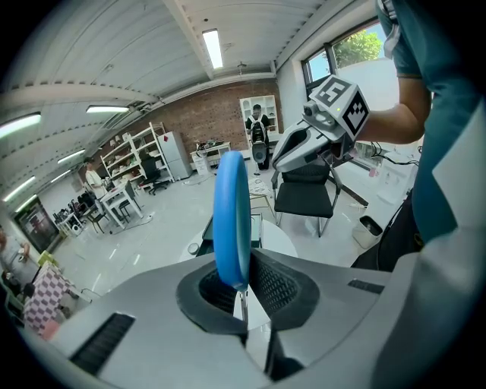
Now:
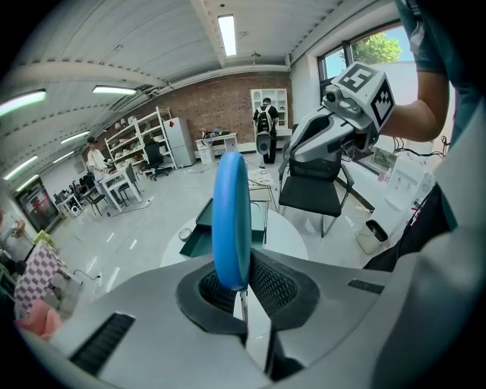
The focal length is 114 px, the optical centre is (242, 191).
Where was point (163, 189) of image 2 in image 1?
[163, 203]
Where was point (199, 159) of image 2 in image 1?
[195, 171]
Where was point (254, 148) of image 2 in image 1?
[248, 155]
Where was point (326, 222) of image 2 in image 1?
[321, 222]
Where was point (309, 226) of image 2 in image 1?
[309, 226]
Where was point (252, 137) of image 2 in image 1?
[245, 144]
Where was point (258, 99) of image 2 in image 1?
[248, 107]
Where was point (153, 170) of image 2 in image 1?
[150, 185]
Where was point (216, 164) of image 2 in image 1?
[212, 174]
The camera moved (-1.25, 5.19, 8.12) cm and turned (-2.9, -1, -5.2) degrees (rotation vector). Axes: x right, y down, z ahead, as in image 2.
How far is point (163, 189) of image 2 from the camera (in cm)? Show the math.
In image 1: (163, 203)
Lens distortion: too large to triangulate
Estimated depth: about 254.5 cm
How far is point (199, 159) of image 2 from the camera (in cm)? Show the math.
In image 1: (195, 171)
Lens distortion: small
Without the rotation = (195, 171) rotated by (2.9, 1, 5.2) degrees = (199, 161)
Parallax in y = 161 - 159 = 2 px, too small to triangulate
Estimated depth: about 425.8 cm
